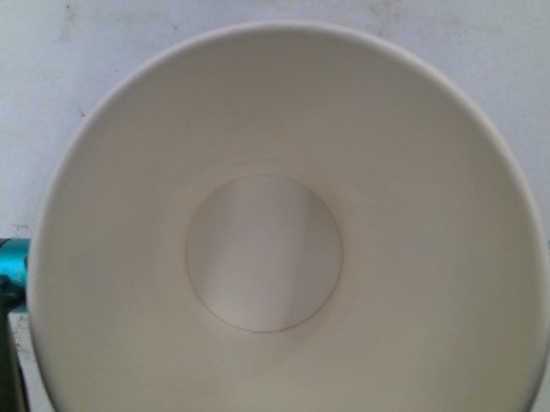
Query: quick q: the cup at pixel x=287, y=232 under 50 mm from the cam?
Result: Nope
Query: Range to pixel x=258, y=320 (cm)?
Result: 11 cm
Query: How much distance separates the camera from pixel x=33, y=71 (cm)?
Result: 13 cm
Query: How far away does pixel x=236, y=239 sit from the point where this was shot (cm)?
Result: 11 cm
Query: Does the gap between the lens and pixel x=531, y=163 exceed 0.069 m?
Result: Yep
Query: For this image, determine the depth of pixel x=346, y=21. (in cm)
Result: 14 cm
